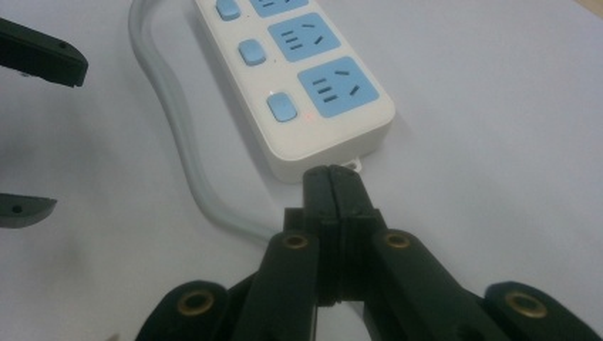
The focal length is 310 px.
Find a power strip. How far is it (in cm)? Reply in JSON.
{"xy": [317, 103], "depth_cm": 16.2}
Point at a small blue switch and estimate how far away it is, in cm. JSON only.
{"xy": [279, 103], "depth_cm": 16.2}
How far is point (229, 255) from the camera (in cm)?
15.6
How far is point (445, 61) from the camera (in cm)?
21.8
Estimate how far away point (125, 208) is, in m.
0.17
